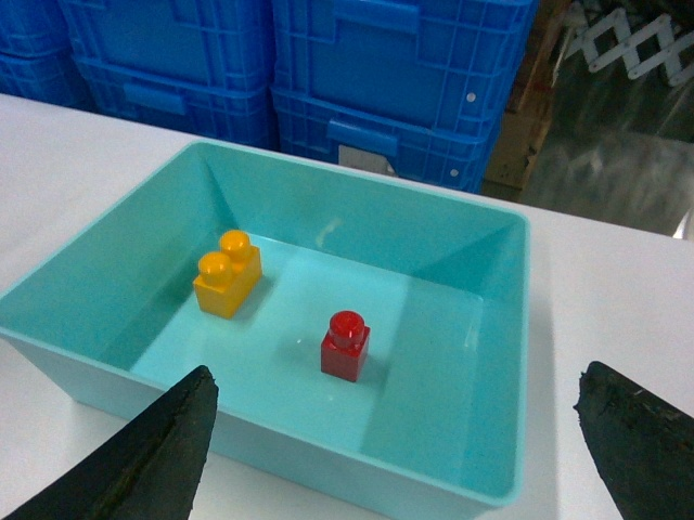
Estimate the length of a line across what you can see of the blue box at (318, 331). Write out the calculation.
Physical span ≈ 31.6 cm
Endpoints: (35, 267), (526, 379)
Span in the image = √((526 − 35)² + (379 − 267)²) = 504 px
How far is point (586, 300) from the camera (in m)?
0.438
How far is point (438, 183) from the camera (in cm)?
61.6
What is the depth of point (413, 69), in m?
0.531
